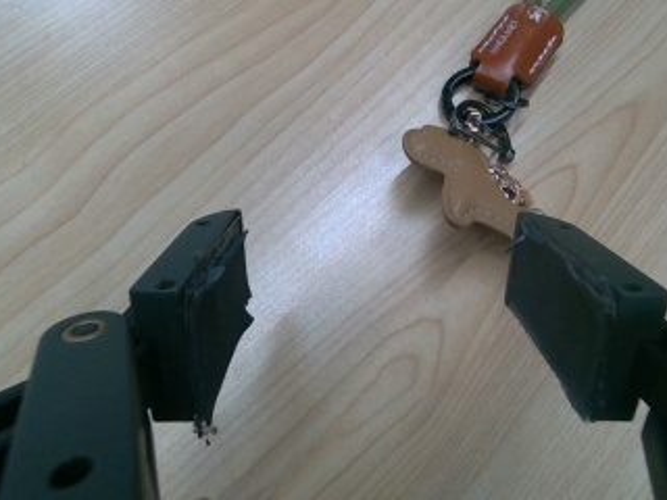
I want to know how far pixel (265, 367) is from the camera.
Approx. 0.137 metres.

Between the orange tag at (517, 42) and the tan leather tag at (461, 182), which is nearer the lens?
The tan leather tag.

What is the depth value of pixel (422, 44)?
Approx. 0.179 metres.

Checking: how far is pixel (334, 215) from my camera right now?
Approx. 0.154 metres.

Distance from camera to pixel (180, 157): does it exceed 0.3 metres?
Nope.

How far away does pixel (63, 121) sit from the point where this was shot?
Approx. 0.169 metres.

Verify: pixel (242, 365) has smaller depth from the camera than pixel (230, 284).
Nope.

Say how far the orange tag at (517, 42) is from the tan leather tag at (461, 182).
Approx. 0.068 metres.

